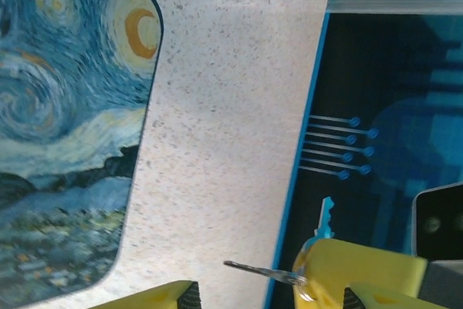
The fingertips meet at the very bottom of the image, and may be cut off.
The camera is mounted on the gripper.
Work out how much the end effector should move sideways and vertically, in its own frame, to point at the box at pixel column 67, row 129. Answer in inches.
left by 2.8 inches and up by 1.4 inches
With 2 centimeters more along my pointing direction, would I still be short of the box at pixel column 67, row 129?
yes
